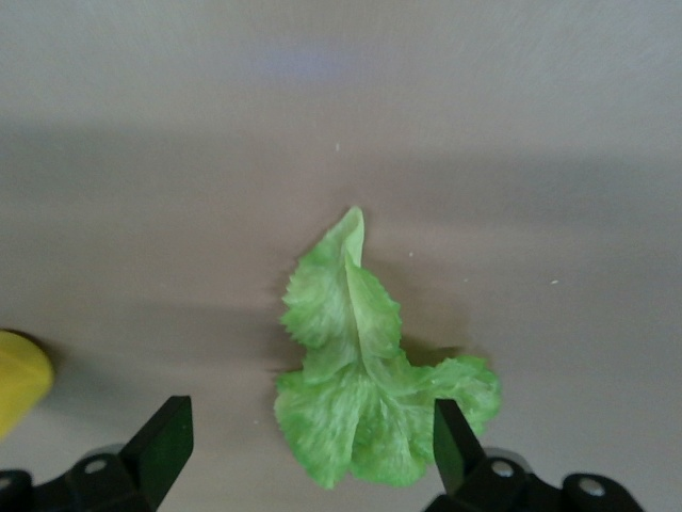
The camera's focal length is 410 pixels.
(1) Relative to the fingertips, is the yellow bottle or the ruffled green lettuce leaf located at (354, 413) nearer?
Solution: ruffled green lettuce leaf
